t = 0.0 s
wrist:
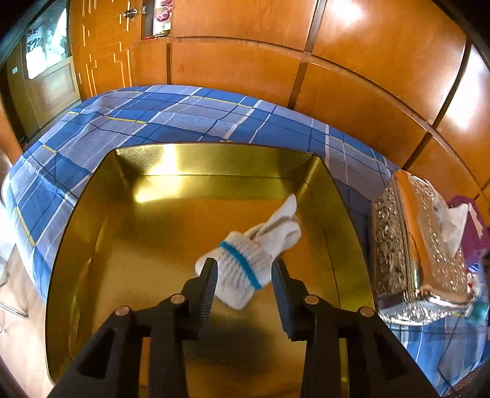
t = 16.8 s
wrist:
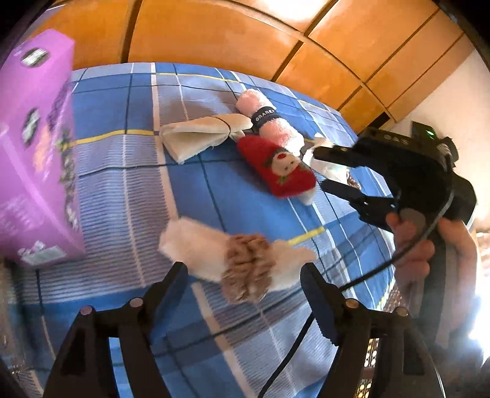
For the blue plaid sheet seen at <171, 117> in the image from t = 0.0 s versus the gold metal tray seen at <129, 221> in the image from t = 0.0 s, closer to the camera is the gold metal tray.
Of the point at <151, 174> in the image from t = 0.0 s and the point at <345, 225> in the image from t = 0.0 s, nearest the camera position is the point at <345, 225> in the image from t = 0.0 s.
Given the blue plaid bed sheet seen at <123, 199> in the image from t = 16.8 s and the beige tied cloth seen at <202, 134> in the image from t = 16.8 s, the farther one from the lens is the beige tied cloth.
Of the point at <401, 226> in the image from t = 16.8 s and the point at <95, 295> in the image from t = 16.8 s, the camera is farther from the point at <401, 226> in the image from t = 16.8 s.
